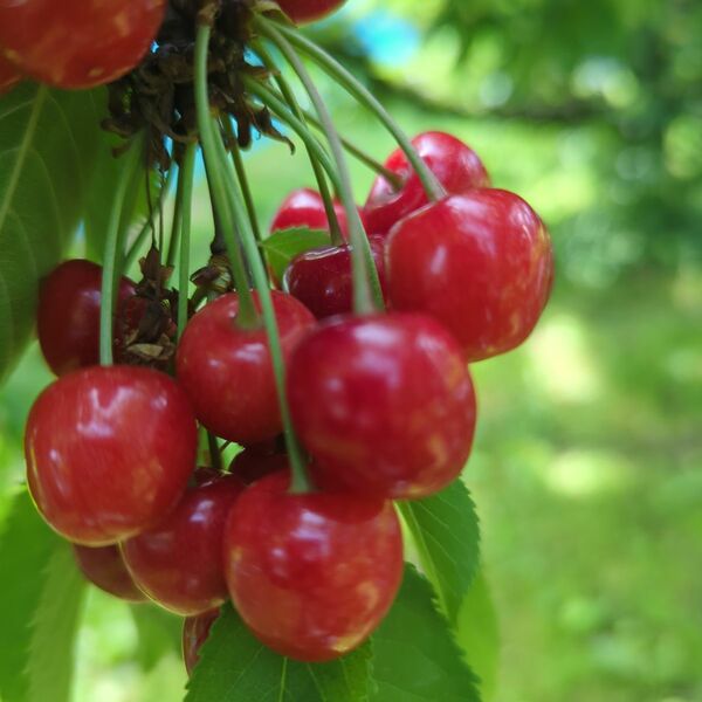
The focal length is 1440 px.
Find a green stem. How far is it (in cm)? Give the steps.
Pixel: (219, 181)
Endpoints: (198, 27), (247, 327)
Apparent span = √((247 − 198)² + (327 − 27)²) = 304 px
Actual span ≈ 3.8 cm
Depth = focal length × actual span ÷ apparent span = 1440 × 3.8 ÷ 304 = 18.0 cm
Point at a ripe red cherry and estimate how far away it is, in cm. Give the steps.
Pixel: (311, 566)
Endpoints: (232, 510), (382, 618)
Apparent span = √((382 − 232)² + (618 − 510)²) = 185 px
Actual span ≈ 2.1 cm
Depth = focal length × actual span ÷ apparent span = 1440 × 2.1 ÷ 185 = 16.3 cm
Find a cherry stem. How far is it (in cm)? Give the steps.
Pixel: (269, 319)
Endpoints: (220, 140), (304, 491)
Apparent span = √((304 − 220)² + (491 − 140)²) = 361 px
Actual span ≈ 4.2 cm
Depth = focal length × actual span ÷ apparent span = 1440 × 4.2 ÷ 361 = 16.8 cm
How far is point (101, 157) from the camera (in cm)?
23.1
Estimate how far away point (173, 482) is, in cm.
17.4
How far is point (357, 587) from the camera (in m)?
0.166
